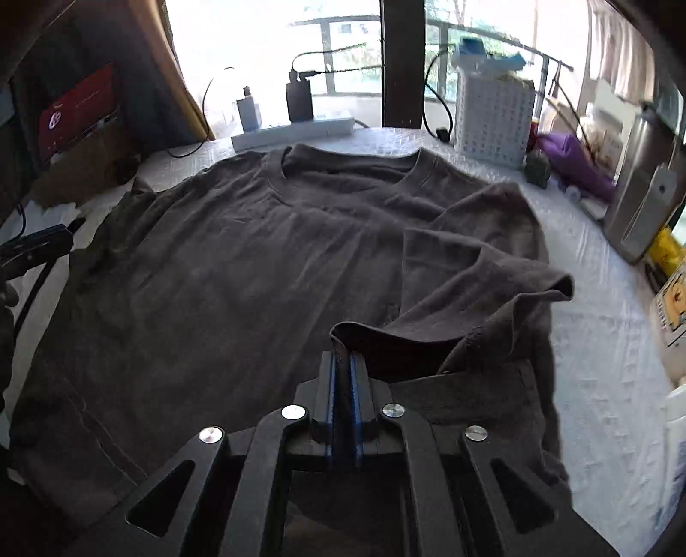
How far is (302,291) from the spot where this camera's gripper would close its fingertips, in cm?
5.6

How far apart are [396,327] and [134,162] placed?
577 millimetres

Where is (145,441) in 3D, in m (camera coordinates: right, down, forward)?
(-0.114, 0.085, 0.103)

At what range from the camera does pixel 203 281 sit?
172mm

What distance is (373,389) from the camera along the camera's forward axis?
8.3 cm

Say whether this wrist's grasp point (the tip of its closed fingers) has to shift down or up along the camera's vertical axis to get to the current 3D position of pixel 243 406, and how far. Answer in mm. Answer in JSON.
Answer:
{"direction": "down", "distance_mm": 21}

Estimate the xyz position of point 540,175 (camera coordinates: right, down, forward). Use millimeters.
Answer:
(238, -142, 226)

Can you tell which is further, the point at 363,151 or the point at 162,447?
the point at 363,151

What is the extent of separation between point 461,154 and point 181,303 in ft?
1.14

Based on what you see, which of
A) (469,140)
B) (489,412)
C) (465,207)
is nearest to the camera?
(489,412)

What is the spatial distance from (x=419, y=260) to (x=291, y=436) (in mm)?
133

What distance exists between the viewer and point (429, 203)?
0.655 ft

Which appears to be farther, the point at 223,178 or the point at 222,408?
the point at 223,178

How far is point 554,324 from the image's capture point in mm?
134

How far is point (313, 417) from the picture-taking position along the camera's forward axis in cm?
6.8

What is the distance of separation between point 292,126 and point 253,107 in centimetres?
7.4

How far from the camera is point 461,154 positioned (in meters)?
0.28

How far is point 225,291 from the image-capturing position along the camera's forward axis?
0.543 ft

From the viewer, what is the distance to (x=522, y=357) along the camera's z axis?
0.11 metres

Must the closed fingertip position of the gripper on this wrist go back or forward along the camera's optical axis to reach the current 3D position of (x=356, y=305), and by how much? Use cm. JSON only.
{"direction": "forward", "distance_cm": 2.3}

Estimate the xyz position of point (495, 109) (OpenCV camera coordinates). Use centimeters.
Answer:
(18.0, -21.6, 21.1)

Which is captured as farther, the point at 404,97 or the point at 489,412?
the point at 404,97

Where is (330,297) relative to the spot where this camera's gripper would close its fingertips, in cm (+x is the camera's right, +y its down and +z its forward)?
(-0.8, -3.4, 2.7)

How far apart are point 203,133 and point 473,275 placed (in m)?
0.52

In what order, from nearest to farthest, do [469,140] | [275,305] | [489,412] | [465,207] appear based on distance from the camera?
[489,412], [275,305], [465,207], [469,140]

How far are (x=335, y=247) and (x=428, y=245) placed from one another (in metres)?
0.06

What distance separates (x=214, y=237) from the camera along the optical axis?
0.20m
